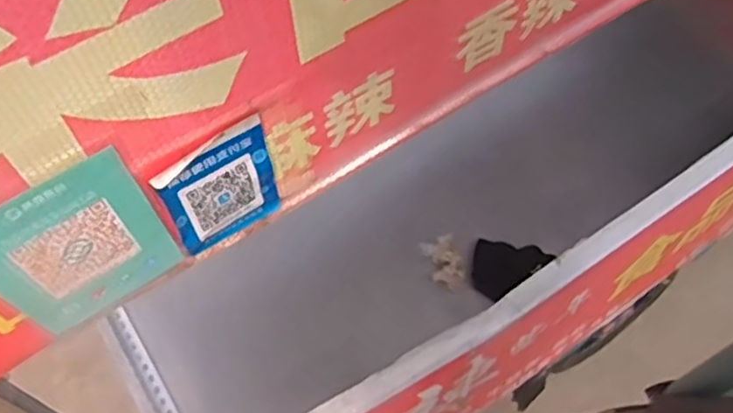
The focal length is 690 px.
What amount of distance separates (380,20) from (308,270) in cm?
114.4

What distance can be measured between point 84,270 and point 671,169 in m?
1.39

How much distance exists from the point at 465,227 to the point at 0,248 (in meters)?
1.17

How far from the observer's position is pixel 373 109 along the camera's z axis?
0.50 m

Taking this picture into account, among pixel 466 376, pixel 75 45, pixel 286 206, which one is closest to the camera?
pixel 75 45

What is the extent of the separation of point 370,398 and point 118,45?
0.79 metres

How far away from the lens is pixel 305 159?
1.634ft

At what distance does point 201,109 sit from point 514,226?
1128 millimetres

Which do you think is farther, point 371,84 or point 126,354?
point 126,354

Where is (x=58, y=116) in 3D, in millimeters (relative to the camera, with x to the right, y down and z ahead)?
(-156, -45, 343)

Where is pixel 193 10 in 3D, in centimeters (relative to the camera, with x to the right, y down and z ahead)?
(-8.8, -9.9, 34.5)

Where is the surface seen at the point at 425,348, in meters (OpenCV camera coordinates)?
(0.088, 0.215, 1.036)

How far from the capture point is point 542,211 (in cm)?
142.3

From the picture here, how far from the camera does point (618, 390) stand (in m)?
2.17

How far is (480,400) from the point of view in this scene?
1379 mm

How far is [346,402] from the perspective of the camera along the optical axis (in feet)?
3.29

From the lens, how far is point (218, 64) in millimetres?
380

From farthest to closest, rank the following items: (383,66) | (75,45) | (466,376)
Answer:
1. (466,376)
2. (383,66)
3. (75,45)

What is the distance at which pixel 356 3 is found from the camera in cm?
41.2

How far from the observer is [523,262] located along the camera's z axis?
1266mm

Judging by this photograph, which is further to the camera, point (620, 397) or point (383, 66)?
point (620, 397)

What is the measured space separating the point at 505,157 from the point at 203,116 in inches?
41.83

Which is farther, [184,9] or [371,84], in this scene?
[371,84]
